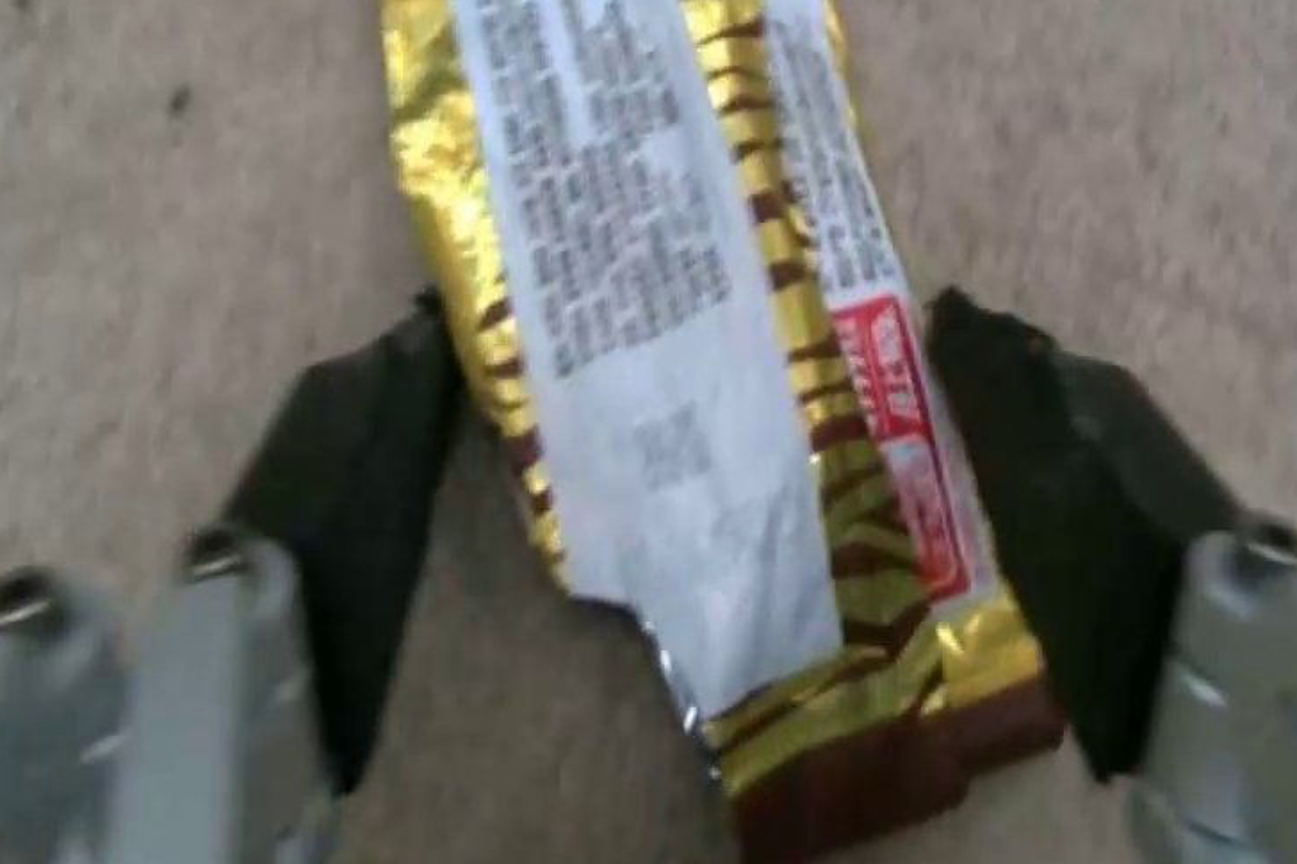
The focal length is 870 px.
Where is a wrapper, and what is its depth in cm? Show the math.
Position in the image: (672, 246)
Edges: (451, 324), (871, 187)
Size in the image = sqrt((871 - 451)^2 + (324 - 187)^2) = 442 px
True size: about 6.0 cm
Depth = focal length * true size / size in the image = 870 * 6.0 / 442 = 11.8 cm
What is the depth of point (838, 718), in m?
0.10
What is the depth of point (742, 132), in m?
0.12
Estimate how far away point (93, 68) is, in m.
0.13
